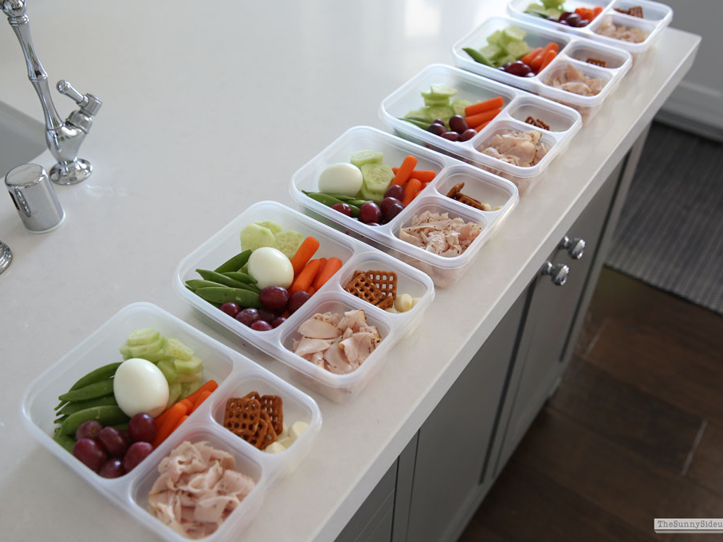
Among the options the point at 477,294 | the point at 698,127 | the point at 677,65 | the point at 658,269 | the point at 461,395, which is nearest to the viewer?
the point at 477,294

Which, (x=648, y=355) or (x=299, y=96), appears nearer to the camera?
(x=299, y=96)

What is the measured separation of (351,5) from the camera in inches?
58.6

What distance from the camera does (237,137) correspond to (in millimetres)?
1145

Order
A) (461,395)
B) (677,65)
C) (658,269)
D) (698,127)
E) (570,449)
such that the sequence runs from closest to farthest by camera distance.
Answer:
(461,395)
(677,65)
(570,449)
(658,269)
(698,127)

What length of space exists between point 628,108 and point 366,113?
47cm

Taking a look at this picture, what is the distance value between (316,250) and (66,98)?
0.64m

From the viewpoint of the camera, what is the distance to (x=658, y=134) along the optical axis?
8.78ft

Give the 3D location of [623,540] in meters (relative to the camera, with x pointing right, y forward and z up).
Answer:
(0.64, 1.60, -0.66)

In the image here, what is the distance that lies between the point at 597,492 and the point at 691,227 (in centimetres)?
111

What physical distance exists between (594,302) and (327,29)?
125 cm

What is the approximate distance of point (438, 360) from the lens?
82 cm

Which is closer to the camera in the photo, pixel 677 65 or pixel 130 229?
pixel 130 229

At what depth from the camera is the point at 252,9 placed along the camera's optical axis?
148 centimetres

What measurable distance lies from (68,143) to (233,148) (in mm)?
259

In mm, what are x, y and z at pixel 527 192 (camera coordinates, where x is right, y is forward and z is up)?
(260, 1032, 123)

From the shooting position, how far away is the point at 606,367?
6.44ft

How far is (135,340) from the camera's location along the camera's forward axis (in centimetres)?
77

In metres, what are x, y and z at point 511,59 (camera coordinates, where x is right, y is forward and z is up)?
(0.28, 1.24, 0.40)

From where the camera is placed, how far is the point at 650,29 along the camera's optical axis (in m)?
1.29

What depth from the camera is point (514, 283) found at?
93 centimetres

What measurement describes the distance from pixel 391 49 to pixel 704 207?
159 centimetres

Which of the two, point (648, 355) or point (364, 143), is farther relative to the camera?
point (648, 355)
